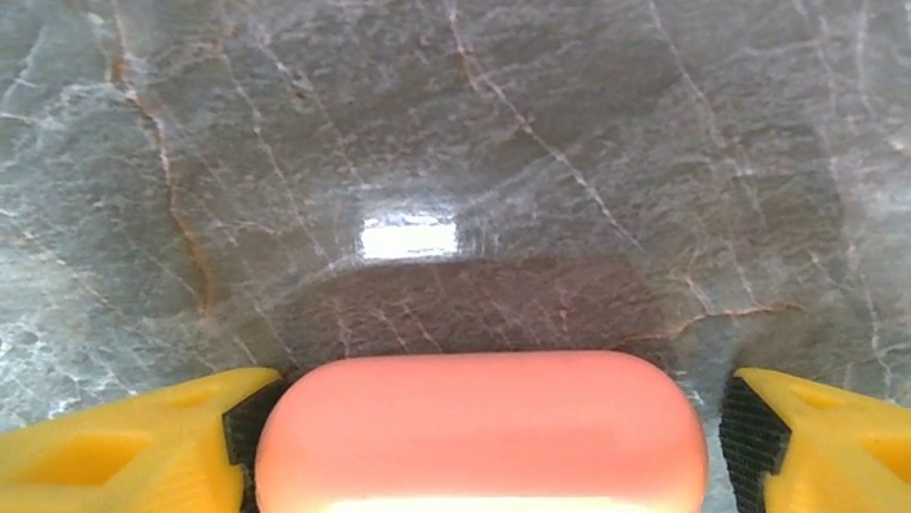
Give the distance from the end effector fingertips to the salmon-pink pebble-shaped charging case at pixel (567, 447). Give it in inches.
0.9 in
